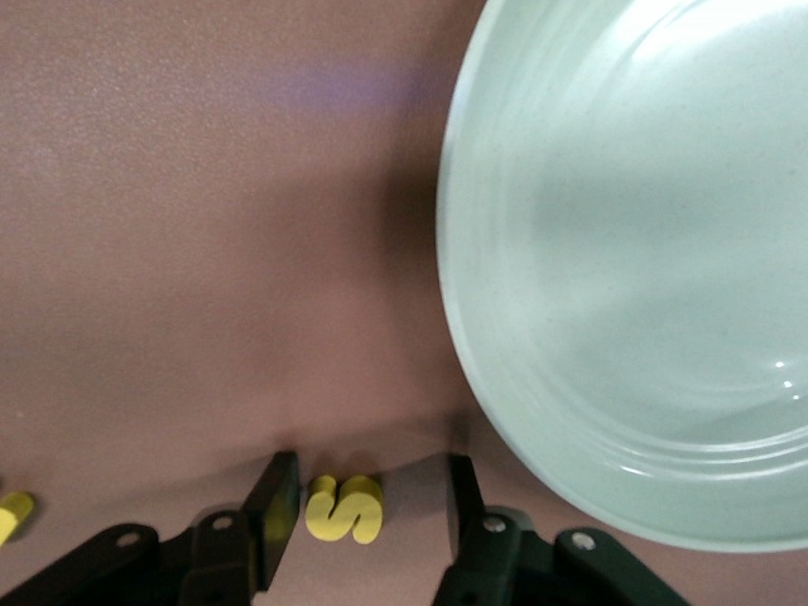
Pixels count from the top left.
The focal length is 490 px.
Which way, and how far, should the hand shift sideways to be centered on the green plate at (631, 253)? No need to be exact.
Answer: My estimate is 0.07 meters right.
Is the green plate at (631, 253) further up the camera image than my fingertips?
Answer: Yes.
